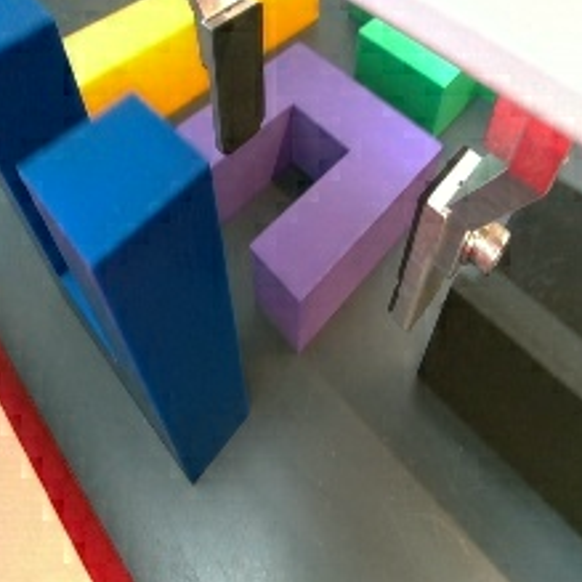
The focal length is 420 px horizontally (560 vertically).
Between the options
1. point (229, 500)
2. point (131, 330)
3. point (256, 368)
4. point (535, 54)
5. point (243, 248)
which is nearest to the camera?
point (535, 54)

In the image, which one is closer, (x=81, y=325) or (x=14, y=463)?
(x=14, y=463)

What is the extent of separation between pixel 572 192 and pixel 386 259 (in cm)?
8.2

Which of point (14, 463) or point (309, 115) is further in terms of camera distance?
point (309, 115)

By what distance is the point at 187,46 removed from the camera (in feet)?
0.81

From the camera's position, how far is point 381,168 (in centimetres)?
19.5

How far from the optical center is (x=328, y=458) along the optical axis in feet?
0.54

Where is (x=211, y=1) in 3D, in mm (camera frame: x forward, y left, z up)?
(147, 28, 78)

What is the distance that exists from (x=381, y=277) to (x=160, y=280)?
131 mm

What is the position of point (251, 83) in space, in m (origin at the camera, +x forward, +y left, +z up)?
(0.168, 0.016, 0.063)

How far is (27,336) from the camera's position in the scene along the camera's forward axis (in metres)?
0.19

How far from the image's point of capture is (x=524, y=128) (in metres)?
0.09

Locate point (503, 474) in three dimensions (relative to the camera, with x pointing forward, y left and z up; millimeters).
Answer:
(161, -83, -54)

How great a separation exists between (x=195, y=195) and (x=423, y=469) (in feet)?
0.40

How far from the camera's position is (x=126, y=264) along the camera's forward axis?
8.5 centimetres

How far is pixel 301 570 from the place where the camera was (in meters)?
0.15

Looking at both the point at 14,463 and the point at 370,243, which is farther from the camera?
the point at 370,243

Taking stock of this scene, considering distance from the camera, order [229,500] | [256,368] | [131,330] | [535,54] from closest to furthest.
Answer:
[535,54] → [131,330] → [229,500] → [256,368]

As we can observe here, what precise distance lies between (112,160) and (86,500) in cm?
10.7

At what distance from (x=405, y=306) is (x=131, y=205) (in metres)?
0.09

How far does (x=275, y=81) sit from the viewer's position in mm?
226

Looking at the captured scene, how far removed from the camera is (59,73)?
127 mm
